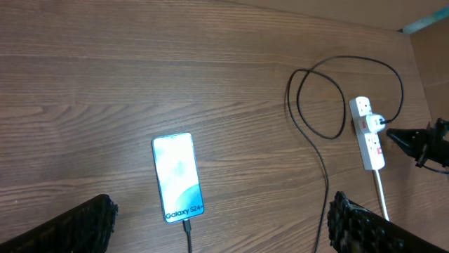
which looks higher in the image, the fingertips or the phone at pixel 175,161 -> The phone at pixel 175,161 is higher in the image.
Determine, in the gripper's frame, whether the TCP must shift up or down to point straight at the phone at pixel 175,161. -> Move the gripper down.
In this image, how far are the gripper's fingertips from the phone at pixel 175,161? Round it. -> My estimate: 35 cm.
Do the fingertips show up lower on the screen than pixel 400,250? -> No.
